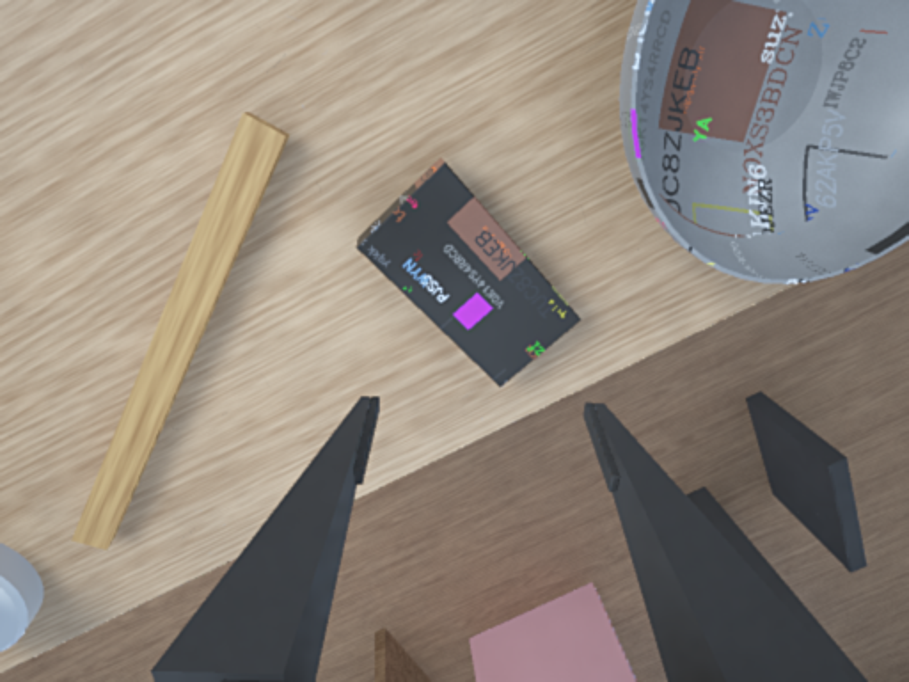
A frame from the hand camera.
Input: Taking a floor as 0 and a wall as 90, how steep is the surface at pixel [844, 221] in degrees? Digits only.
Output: 56
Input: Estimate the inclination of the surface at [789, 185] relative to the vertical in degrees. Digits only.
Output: 56
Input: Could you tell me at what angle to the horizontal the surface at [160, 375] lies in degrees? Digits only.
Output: 0
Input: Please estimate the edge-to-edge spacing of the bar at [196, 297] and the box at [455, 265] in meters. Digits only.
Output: 0.048
